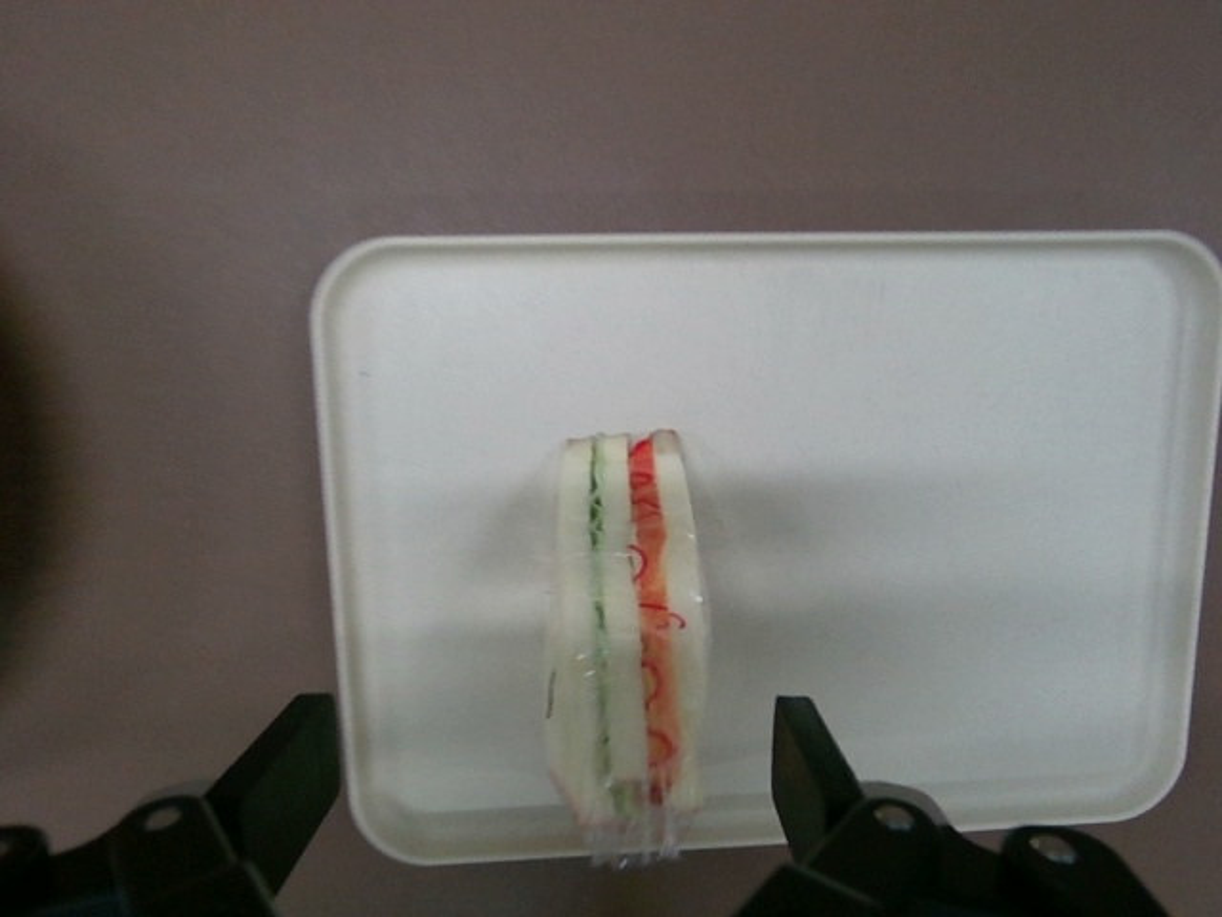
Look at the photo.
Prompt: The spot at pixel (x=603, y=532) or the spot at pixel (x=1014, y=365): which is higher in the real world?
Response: the spot at pixel (x=603, y=532)

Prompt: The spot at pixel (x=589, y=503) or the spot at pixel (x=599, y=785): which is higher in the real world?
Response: the spot at pixel (x=599, y=785)

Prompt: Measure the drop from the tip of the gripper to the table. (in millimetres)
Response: 156 mm

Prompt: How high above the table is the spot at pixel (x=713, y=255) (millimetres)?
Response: 0 mm

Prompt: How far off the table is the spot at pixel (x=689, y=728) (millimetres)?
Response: 89 mm

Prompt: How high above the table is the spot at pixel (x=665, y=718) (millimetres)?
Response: 89 mm

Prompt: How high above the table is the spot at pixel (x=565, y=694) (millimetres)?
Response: 81 mm

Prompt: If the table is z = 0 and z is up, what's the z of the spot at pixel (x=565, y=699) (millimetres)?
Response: 81 mm

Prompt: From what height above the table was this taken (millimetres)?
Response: 310 mm

